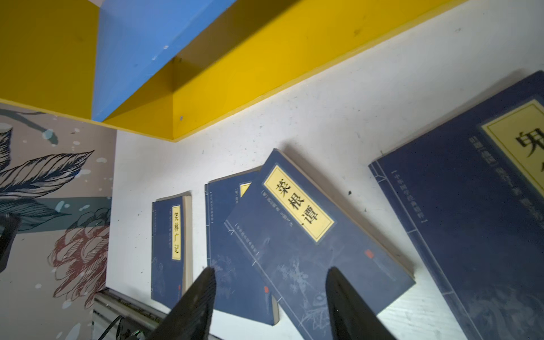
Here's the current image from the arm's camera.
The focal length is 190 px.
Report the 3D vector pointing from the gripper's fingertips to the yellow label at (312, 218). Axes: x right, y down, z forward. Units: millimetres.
(48, 4, 122)
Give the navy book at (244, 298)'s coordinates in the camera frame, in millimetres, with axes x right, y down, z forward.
(-36, 170, 265)
